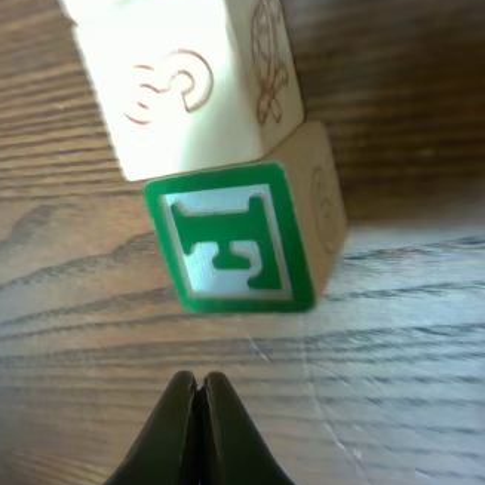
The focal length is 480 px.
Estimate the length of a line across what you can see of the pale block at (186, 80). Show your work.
Actual size ~ 4.0 cm
Edges: (101, 109), (289, 47)
Size in the image = sqrt((289 - 101)**2 + (109 - 47)**2) = 198 px
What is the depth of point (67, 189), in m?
0.147
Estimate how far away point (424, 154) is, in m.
0.099
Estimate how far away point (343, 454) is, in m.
0.141
